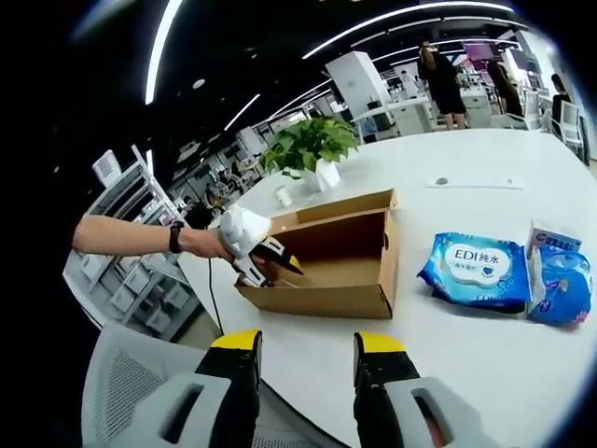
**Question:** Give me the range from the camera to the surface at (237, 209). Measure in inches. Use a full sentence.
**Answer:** The surface at (237, 209) lies at roughly 11.2 in from the camera.

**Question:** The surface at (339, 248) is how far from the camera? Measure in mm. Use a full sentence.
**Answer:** The surface at (339, 248) sits 413 mm from the camera.

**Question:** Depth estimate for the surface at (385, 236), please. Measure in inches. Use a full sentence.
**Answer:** The surface at (385, 236) sits 10.8 in from the camera.

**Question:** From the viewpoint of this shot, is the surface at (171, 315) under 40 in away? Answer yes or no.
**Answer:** no

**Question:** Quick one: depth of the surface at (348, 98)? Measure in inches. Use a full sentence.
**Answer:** Measured from the camera, the surface at (348, 98) is 169.9 in away.

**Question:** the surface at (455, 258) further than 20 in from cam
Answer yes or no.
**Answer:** no

